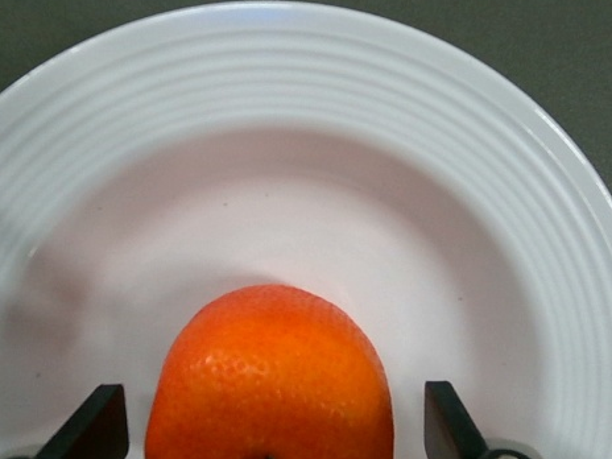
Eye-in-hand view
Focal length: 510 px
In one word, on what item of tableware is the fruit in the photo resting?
Plate

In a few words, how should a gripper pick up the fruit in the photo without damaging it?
Grasp its sides gently.

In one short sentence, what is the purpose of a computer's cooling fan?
It moves air to keep the computer's components from overheating.

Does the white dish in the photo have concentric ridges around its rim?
Yes, it does.

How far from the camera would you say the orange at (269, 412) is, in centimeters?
~12.1 centimeters

